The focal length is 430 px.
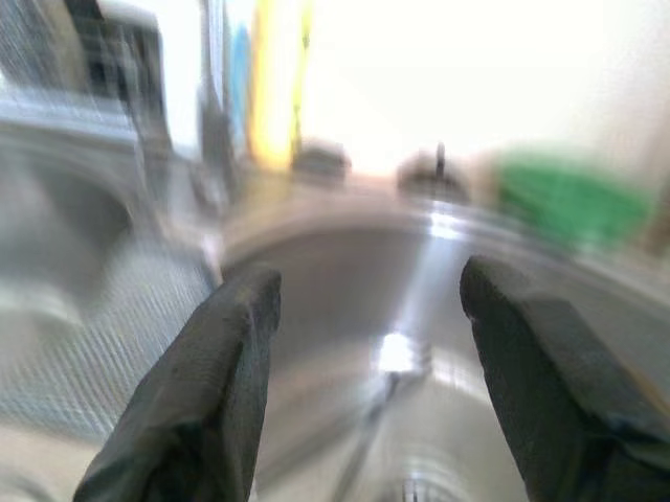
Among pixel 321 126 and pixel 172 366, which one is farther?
pixel 321 126

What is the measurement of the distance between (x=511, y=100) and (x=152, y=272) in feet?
1.228

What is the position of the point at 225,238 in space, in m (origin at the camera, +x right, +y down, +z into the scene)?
(-0.081, -0.005, 0.312)

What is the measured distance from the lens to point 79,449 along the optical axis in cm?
15.9

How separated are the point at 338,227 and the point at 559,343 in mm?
305

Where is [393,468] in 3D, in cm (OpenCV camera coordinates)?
(5.2, 20.0, 37.9)

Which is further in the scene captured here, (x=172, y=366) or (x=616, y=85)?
(x=616, y=85)

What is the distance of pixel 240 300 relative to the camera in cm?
7.7

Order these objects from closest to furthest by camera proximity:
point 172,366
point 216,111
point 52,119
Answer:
point 172,366 < point 216,111 < point 52,119

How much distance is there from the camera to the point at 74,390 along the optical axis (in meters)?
0.177

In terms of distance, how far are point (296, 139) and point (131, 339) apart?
28.4 centimetres

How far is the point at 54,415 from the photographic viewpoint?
16.6cm

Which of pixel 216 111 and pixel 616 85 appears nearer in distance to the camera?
pixel 216 111

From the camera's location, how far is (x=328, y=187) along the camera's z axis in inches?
16.34

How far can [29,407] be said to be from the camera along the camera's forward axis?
16.7cm

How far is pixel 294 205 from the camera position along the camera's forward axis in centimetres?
37.6

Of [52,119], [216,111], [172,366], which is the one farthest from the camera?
[52,119]

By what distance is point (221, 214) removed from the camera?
33.8 cm

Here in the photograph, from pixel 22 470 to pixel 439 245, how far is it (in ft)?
1.060

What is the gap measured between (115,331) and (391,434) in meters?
0.285

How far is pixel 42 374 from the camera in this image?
18.0cm

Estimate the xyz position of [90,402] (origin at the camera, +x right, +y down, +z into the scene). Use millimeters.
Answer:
(-101, 65, 174)
